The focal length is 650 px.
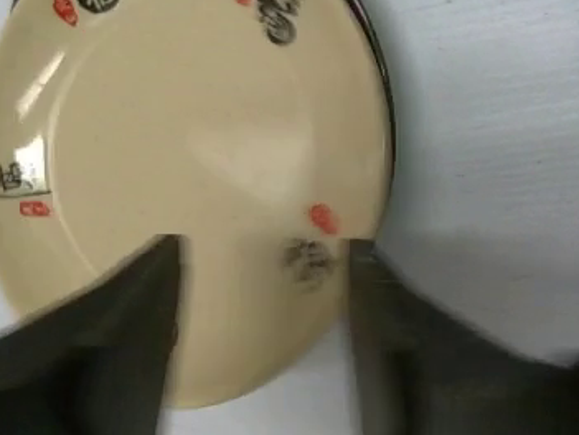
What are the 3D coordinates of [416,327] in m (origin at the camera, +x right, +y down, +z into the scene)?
(0.018, 0.015, 0.092)

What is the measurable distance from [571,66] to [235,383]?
0.132 m

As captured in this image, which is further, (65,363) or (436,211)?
(436,211)

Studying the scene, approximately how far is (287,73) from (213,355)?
9.1cm

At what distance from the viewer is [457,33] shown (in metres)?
0.176

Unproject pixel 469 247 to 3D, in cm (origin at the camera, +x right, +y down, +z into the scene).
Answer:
(5.3, 0.9, 19.3)

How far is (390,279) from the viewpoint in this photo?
114 millimetres

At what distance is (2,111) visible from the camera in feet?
0.730

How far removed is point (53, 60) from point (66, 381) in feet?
0.539

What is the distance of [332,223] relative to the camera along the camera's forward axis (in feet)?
0.621

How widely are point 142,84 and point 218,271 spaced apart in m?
0.066

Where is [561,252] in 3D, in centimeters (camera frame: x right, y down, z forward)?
(7.6, 1.0, 18.2)

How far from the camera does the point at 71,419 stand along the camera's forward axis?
3.05 inches

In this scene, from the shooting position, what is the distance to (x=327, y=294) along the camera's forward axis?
191 millimetres

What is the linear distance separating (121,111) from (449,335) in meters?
0.156

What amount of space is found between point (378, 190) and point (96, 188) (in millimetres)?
105

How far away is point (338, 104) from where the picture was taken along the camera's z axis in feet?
0.589

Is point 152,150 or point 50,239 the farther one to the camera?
point 50,239

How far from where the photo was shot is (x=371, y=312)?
0.102 metres

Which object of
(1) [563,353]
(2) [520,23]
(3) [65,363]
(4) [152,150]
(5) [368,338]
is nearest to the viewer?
(3) [65,363]

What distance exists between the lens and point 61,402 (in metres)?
0.074

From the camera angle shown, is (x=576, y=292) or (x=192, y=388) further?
(x=192, y=388)

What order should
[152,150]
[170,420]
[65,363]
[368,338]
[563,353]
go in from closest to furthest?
1. [65,363]
2. [368,338]
3. [563,353]
4. [152,150]
5. [170,420]
